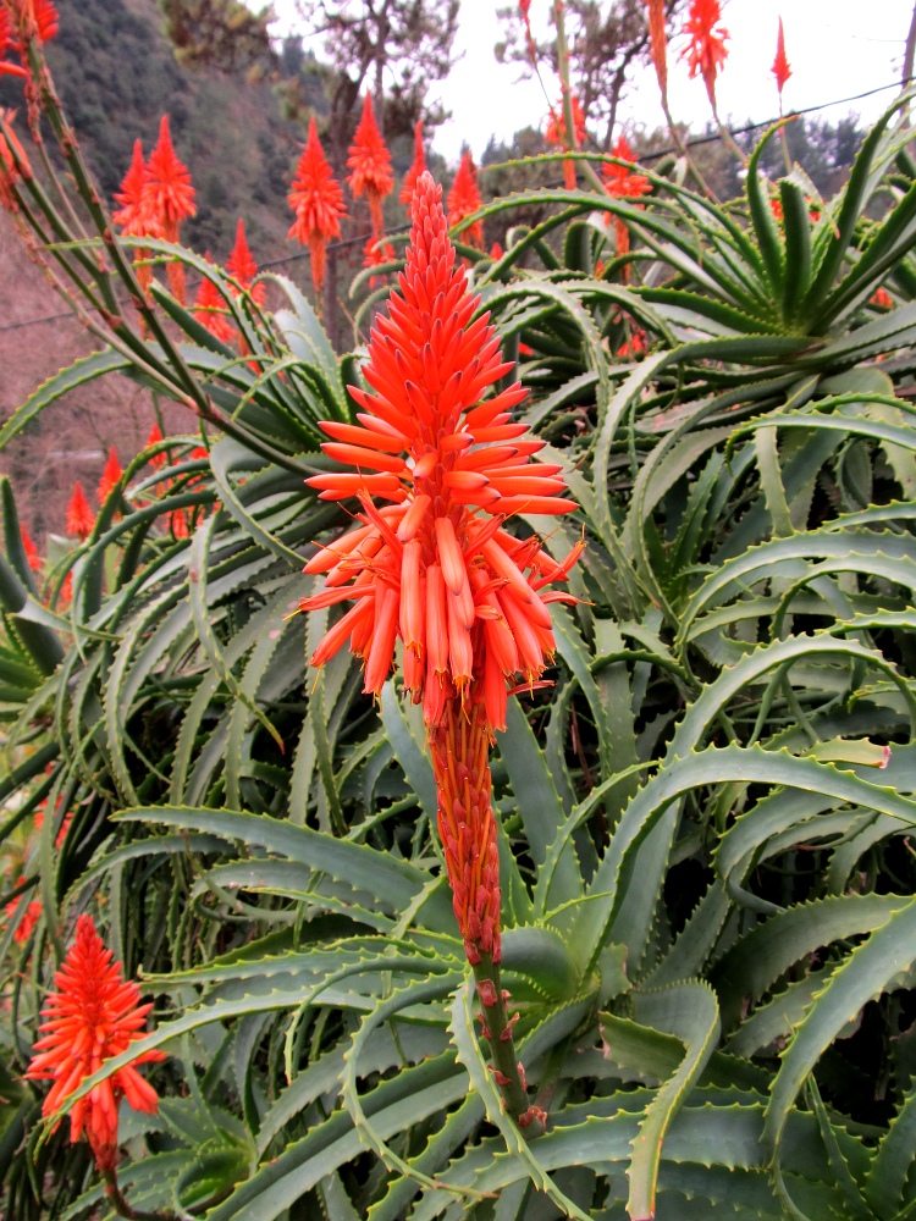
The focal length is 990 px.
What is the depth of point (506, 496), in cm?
30.9
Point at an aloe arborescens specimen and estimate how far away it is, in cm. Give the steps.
Pixel: (447, 562)
Edges: (418, 181), (520, 1119)
Apparent size = √((520 - 418)² + (1119 - 181)²) = 944 px
True size ≈ 27.8 cm
Distance = focal length × true size / apparent size = 990 × 27.8 / 944 = 29.2 cm
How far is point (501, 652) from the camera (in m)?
0.286
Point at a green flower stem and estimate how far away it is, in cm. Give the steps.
Pixel: (501, 1037)
Edges: (483, 956), (523, 1130)
Apparent size = √((523 - 483)² + (1130 - 956)²) = 179 px
True size ≈ 5.6 cm
Distance = focal length × true size / apparent size = 990 × 5.6 / 179 = 31.0 cm
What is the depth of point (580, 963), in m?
0.422
